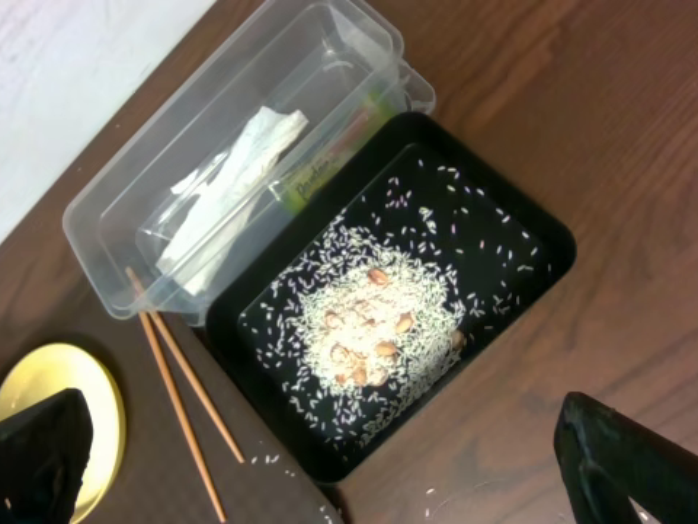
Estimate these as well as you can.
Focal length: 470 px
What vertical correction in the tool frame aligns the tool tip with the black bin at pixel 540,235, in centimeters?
6.6 centimeters down
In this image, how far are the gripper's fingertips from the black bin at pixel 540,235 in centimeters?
33.4 centimeters
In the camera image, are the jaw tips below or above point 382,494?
above
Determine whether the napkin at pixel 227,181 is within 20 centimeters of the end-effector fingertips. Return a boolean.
false
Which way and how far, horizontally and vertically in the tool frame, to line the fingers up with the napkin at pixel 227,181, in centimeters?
9.4 centimeters left, 5.5 centimeters down
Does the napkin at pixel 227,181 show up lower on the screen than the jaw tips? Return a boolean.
false
